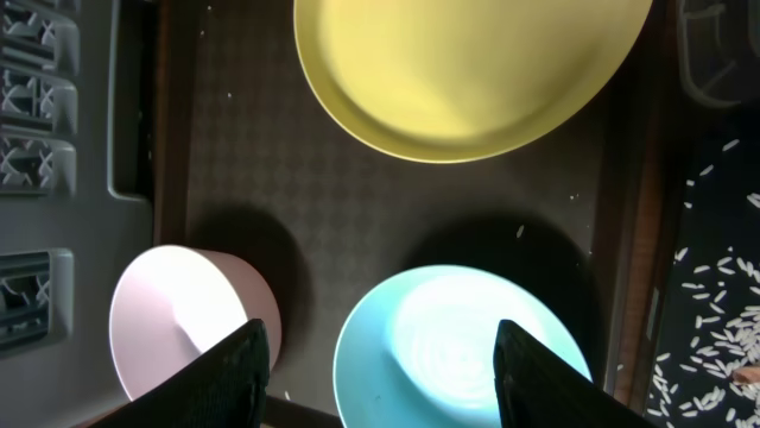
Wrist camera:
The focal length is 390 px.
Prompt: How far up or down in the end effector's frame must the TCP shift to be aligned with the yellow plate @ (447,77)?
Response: Up 50 millimetres.

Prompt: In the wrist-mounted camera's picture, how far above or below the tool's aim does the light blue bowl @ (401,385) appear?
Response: Down 115 millimetres.

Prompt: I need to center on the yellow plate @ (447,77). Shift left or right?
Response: Right.

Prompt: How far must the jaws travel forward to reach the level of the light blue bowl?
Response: 91 millimetres.

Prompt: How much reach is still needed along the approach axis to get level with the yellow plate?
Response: 156 millimetres.

